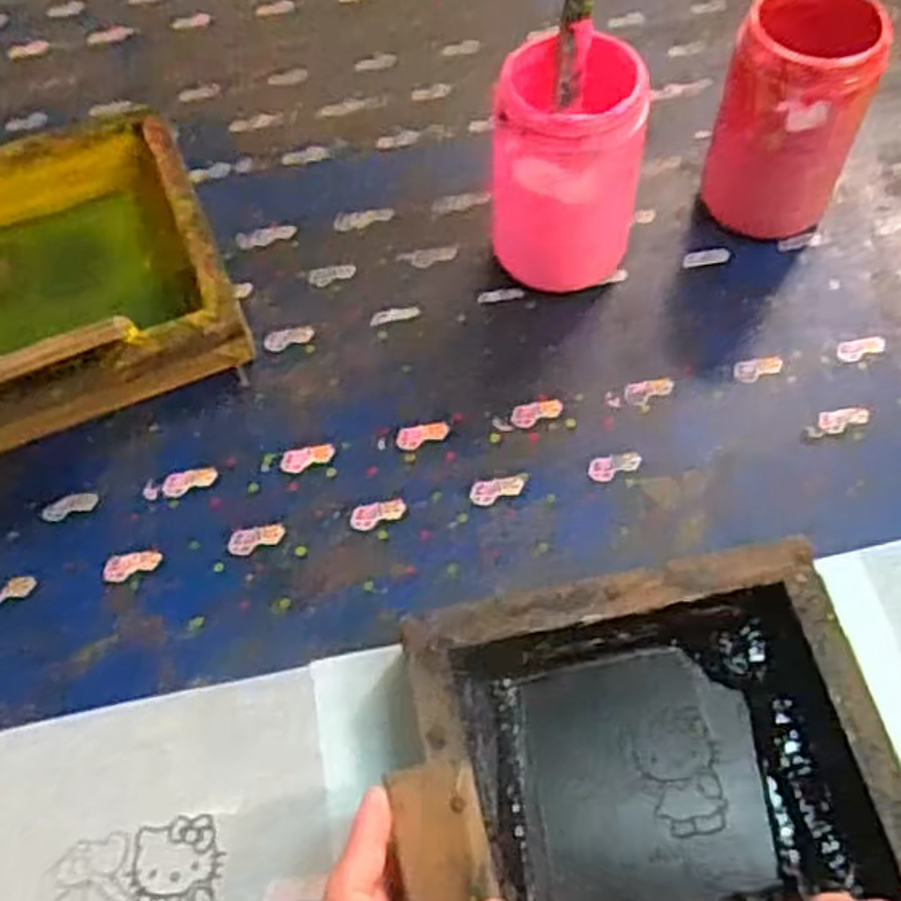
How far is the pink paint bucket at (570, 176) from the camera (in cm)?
61.6
